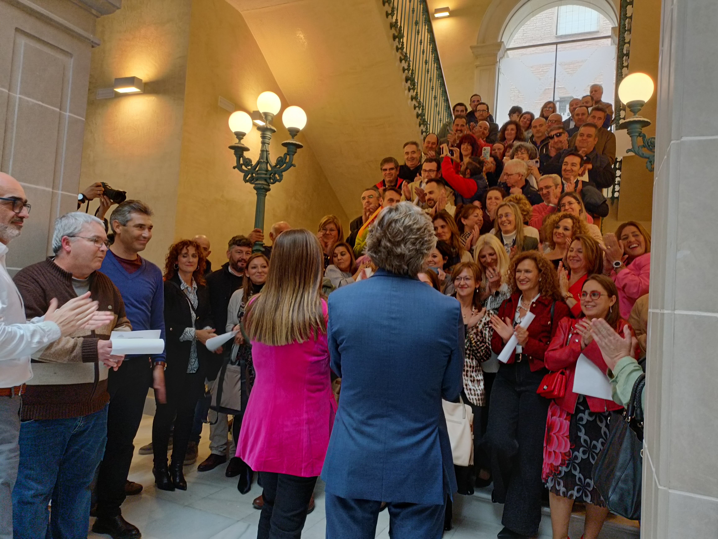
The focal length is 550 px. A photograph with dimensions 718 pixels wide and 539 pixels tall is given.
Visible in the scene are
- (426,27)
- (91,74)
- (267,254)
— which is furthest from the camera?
(426,27)

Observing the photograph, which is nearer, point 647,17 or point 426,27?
point 647,17

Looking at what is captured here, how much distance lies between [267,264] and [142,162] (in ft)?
11.9

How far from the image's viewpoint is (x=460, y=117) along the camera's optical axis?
27.8ft

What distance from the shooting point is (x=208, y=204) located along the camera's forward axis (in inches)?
279

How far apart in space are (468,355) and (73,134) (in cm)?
265

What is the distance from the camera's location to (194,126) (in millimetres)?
6828

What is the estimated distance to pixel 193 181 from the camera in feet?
22.4

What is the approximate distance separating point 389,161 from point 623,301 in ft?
12.4

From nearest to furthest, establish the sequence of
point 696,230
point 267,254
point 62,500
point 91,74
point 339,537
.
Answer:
point 696,230 → point 339,537 → point 62,500 → point 267,254 → point 91,74

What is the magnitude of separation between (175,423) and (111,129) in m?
4.66

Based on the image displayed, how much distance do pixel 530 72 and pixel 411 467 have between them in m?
14.4

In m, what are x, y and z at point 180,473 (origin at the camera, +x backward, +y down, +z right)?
(-3.81, 1.41, -1.23)

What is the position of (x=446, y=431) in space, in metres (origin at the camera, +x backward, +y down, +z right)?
(-1.95, 0.57, 0.31)

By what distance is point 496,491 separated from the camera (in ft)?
11.1

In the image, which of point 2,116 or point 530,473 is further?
point 530,473

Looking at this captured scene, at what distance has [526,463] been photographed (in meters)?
3.18

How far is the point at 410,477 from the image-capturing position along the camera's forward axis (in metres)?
1.83

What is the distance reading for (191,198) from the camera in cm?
680

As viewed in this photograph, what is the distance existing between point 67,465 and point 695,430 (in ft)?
8.35

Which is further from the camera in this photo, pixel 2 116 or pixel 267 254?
pixel 267 254

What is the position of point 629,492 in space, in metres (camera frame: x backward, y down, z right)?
(-2.00, 0.81, 0.98)

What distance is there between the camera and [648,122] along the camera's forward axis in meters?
4.54
